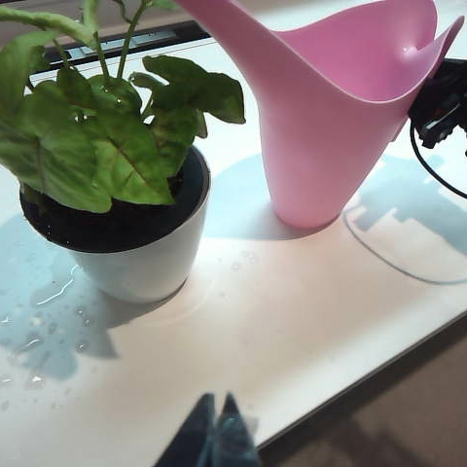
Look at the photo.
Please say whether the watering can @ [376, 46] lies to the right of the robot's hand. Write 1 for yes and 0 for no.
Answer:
1
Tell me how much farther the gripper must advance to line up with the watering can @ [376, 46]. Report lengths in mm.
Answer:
Roughly 365 millimetres.
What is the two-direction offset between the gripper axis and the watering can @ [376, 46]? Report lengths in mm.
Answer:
Shift 107 millimetres to the right and 35 millimetres up.
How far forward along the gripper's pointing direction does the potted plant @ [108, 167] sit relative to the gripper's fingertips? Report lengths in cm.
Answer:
16.0 centimetres or so.
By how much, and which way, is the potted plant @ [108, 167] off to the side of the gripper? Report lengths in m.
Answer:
Just about 0.075 metres to the left.
